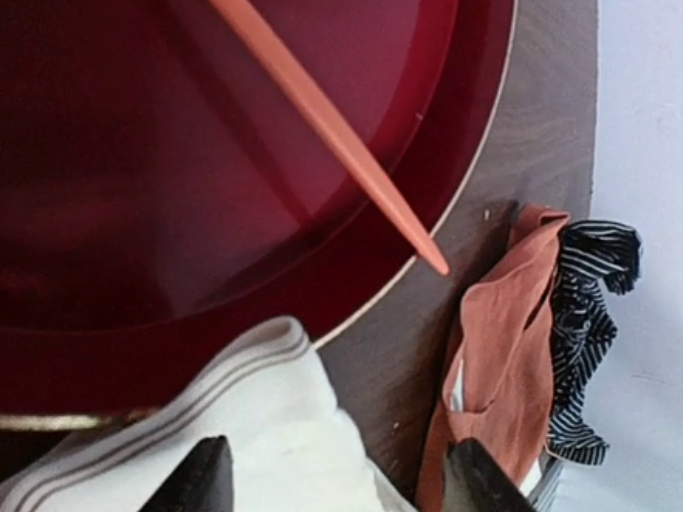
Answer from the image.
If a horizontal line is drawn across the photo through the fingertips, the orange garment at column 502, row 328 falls above it.
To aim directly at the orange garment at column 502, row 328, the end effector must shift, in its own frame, down.
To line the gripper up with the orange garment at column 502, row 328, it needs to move 9 centimetres to the right.
